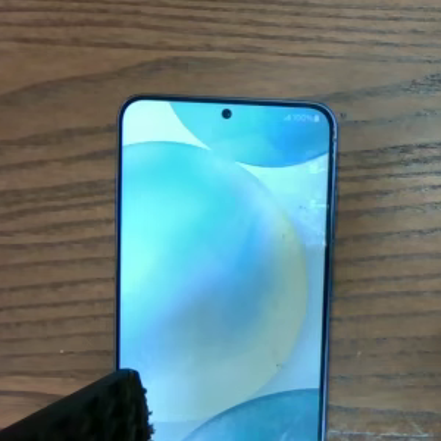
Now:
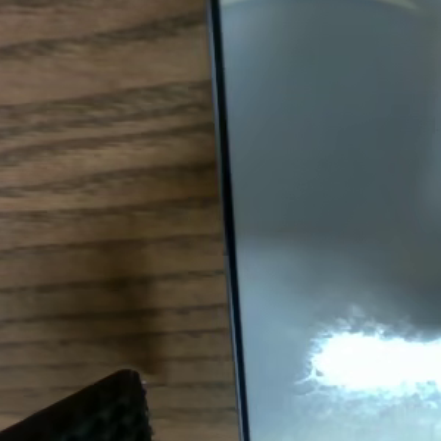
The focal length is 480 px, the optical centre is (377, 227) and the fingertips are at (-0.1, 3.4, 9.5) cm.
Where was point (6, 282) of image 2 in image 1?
out of view
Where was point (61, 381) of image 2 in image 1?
[10, 351]
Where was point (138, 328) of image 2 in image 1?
[64, 314]
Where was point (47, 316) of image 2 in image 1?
[11, 306]
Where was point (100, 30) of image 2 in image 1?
[69, 155]
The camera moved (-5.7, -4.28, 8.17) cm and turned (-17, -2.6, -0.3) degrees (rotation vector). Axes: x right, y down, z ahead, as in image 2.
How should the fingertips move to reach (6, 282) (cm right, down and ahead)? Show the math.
Match in image 1: out of view, so can't triangulate
Depth by eye ~ 9.6 cm
Right of the camera = (x - centre x) * depth / focal length = (6 - 377) * 9.6 / 480 = -7.4 cm
Down from the camera = (y - centre y) * depth / focal length = (282 - 227) * 9.6 / 480 = 1.1 cm
Offset = (right, down, depth) - fingertips = (-7.4, 1.1, 9.6) - (-0.1, 3.4, 9.5) = (-7.3, -2.3, 0.1) cm
Is that point where the fingertips would close? no
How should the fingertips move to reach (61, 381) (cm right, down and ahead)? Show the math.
Match in image 1: (10, 351)
Lens distortion: small
With the camera's turn undone = (10, 351) rotated by (17, 2.6, 0.3) degrees = (53, 203)
Disparity in y = 203 - 381 = -178 px
Pixels from centre = 203 - 227 = -24 px
Depth = (focal length * move down - pixels from centre * move ahead) / disparity = (480 * (-4.28) - (-24) * 8.17) / (-178) = (-2054.4 - (-196.08)) / (-178) = -1858.32 / (-178) = 10.4 cm
Right of the camera ~ -7.0 cm
Down from the camera ~ 3.4 cm
Offset = (right, down, depth) - fingertips = (-7.0, 3.4, 10.4) - (-0.1, 3.4, 9.5) = (-6.9, 0.0, 0.9) cm
Is that point where the fingertips would close? no
